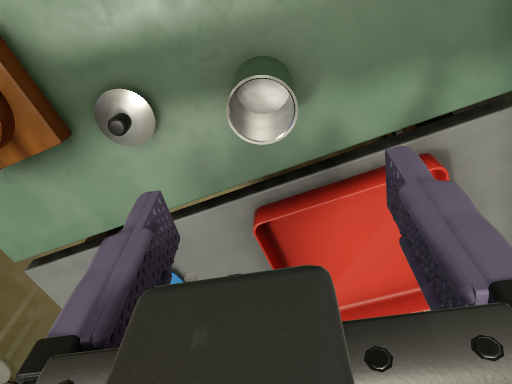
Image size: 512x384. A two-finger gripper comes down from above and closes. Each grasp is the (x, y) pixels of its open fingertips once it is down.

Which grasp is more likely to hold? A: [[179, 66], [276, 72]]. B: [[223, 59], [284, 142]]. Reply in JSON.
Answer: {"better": "B", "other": "finger_hits_object"}

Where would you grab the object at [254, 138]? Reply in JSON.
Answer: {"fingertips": [[216, 97], [309, 100]]}

